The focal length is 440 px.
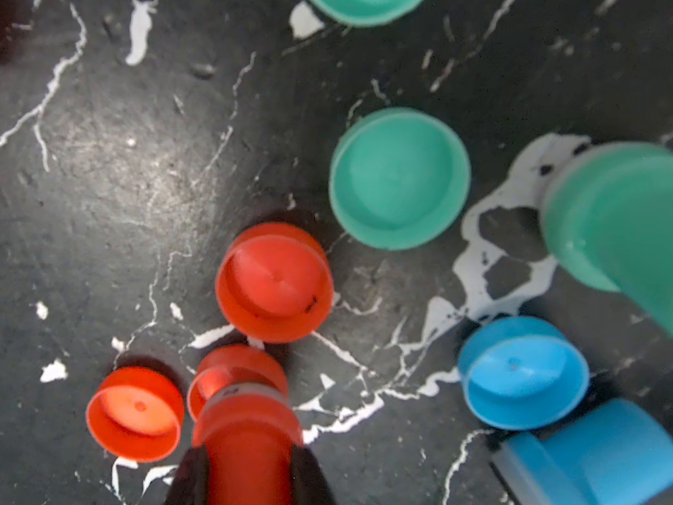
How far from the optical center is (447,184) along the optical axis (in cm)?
9.5

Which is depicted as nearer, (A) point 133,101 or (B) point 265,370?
(A) point 133,101

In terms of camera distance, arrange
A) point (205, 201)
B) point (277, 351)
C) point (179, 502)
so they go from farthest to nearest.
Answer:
1. point (277, 351)
2. point (205, 201)
3. point (179, 502)

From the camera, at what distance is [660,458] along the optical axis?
115 mm

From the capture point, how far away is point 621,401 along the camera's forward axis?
122mm

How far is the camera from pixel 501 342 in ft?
0.36

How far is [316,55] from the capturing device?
8.3 cm

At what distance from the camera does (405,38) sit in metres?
0.08

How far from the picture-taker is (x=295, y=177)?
94mm

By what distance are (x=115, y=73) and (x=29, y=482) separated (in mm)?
132

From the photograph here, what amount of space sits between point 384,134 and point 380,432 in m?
0.08

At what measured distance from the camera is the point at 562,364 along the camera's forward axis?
4.63 inches

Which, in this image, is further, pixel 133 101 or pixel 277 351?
pixel 277 351

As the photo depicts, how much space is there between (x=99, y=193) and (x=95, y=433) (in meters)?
0.07

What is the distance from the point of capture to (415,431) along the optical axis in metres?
0.13

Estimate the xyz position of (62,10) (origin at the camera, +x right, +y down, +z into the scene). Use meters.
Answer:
(-0.053, -0.044, 0.075)

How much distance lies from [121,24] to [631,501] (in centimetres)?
14.6

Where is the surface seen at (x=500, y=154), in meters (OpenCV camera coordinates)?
(0.032, -0.019, 0.096)

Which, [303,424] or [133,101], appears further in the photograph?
[303,424]

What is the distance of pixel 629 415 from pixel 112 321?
127 millimetres

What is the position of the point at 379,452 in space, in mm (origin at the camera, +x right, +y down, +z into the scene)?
(10, 52, 133)

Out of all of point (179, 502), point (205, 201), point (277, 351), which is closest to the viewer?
point (179, 502)

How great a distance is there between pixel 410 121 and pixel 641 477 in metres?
0.09
